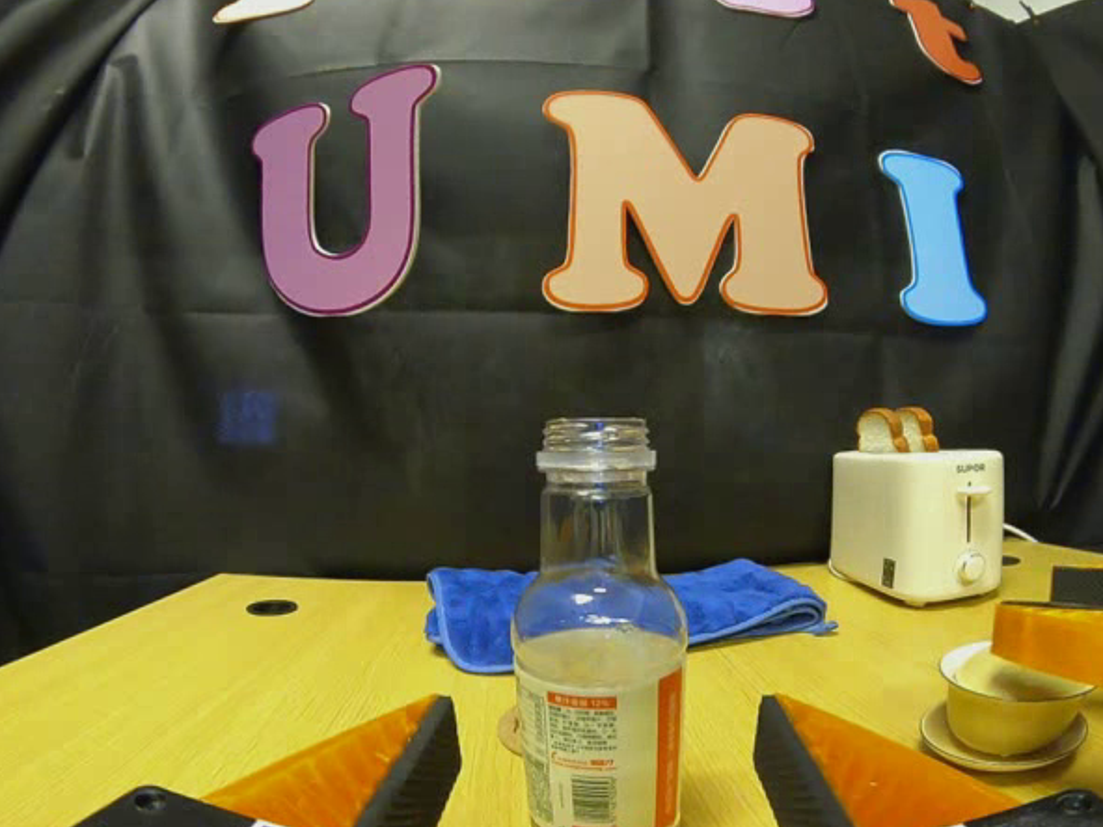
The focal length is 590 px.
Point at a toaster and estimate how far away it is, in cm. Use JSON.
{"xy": [917, 500], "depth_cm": 48.9}
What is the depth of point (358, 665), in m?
0.383
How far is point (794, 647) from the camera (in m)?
0.426
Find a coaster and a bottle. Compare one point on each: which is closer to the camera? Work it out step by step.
Coaster: pixel (941, 742), depth ≈ 22.8 cm
Bottle: pixel (602, 630), depth ≈ 17.6 cm
Depths: 17.6 < 22.8
Closer to the camera: bottle
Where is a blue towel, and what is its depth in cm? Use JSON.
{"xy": [742, 602], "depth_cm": 47.9}
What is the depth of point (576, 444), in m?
0.192
